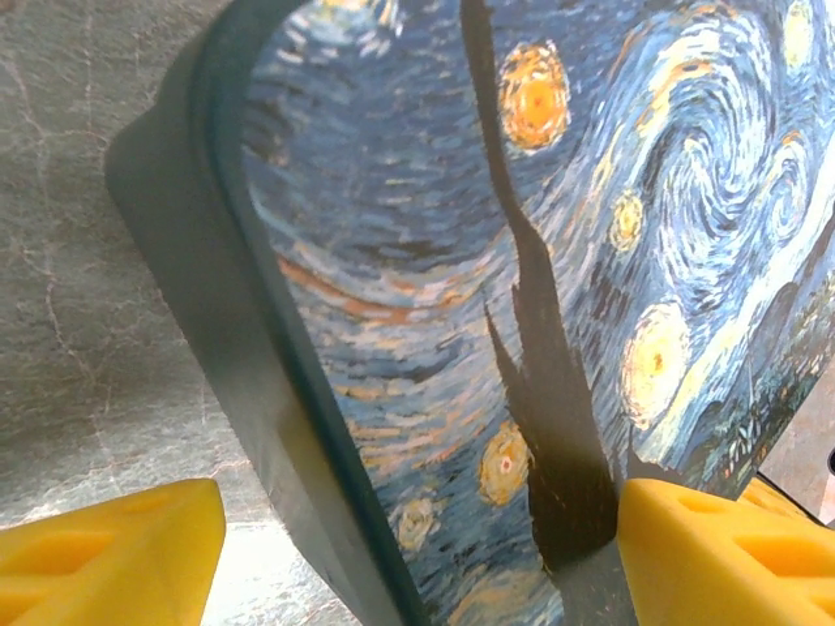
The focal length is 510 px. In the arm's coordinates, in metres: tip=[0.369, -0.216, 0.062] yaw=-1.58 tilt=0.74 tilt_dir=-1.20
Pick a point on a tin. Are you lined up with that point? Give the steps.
Tin: pixel (431, 261)
Going straight down, the gripper lands at: (417, 504)
Gap right in the image ≈ -0.017 m, ignoring height (the point only appears right of the landing spot because of the viewpoint)
Gap up in the image ≈ 0.047 m
Image right, in the arm's axes = (cos(yaw), sin(yaw)) = (cos(-1.58), sin(-1.58)) = (-0.009, -1.000)
Image up, in the arm's axes = (-sin(yaw), cos(yaw)) = (1.000, -0.009)
Move = gap right · image right + gap up · image up = -0.017 · (-0.009, -1.000) + 0.047 · (1.000, -0.009) = (0.047, 0.017) m
Target = tip + move = (0.369, -0.216) + (0.047, 0.017) = (0.416, -0.199) m
Distance to move = √(0.047² + 0.017²) = 0.050 m
Lined up (within 0.02 m)? 0.050 ≥ 0.02, so no
